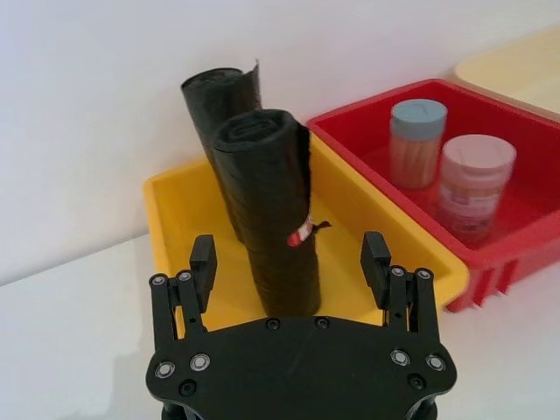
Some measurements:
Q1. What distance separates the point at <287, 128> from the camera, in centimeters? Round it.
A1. 18 centimetres, roughly.

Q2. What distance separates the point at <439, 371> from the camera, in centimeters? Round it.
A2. 10 centimetres, roughly.

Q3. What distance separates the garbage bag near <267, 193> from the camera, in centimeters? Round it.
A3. 19 centimetres, roughly.

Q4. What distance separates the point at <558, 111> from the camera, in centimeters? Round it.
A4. 48 centimetres, roughly.

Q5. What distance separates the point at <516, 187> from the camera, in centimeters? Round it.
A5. 35 centimetres, roughly.

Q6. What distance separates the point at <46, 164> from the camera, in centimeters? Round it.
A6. 31 centimetres, roughly.

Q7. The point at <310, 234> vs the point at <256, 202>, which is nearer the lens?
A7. It looks like the point at <256, 202> is nearer.

